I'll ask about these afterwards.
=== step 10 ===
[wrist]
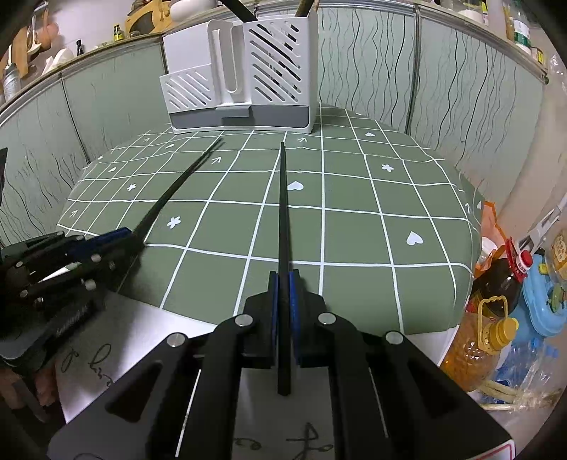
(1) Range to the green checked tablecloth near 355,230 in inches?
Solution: 6.0 inches
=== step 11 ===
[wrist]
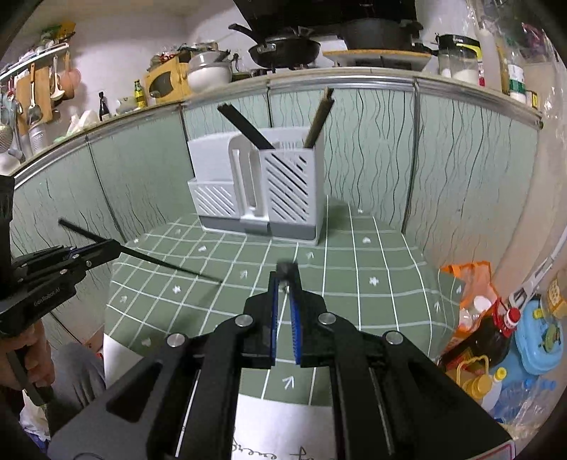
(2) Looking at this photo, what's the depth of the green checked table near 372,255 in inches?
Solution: 13.0 inches
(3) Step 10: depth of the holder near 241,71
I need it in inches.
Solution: 9.1 inches
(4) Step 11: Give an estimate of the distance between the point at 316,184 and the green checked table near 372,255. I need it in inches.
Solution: 5.7 inches
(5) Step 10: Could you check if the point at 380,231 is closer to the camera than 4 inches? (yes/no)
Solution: No
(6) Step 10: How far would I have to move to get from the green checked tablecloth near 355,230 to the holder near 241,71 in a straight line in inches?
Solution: 9.6 inches
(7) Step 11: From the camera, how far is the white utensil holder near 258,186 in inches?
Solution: 13.5 inches
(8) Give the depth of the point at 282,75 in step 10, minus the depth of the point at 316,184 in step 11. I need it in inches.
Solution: -3.5 inches
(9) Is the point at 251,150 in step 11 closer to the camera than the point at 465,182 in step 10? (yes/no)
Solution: No
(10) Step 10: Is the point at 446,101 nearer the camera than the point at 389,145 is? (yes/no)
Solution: No
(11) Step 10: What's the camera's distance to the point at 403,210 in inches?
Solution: 6.5 inches
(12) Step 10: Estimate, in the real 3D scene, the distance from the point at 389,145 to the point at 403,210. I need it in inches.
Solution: 5.5 inches
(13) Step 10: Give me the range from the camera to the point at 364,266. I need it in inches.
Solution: 5.2 inches
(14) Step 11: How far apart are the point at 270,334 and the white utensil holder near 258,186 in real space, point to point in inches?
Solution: 11.4 inches
